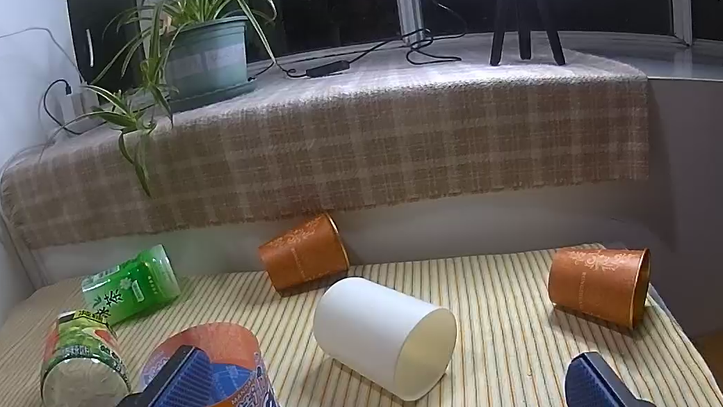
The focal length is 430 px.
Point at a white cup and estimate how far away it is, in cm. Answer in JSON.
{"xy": [395, 338], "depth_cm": 27.8}
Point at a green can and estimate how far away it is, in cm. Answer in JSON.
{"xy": [140, 285], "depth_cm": 42.2}
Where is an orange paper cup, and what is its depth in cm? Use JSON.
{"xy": [603, 285], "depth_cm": 31.9}
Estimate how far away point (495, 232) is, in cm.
49.4
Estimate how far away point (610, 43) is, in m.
1.07
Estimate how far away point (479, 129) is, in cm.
44.0
